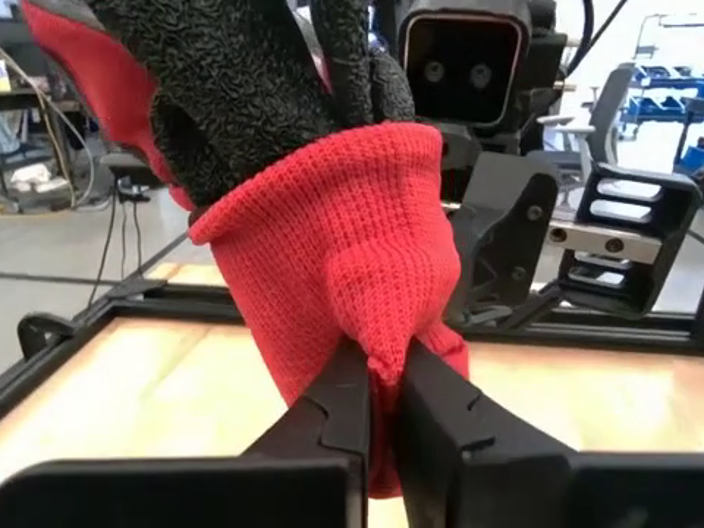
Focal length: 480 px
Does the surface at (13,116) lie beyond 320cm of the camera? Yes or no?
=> Yes.
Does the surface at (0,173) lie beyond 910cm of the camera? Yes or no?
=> No.
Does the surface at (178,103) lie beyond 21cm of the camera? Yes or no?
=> No.
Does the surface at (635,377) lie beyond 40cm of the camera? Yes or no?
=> Yes.
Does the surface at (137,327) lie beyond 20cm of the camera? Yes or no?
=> Yes.
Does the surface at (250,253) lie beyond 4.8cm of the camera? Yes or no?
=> Yes.
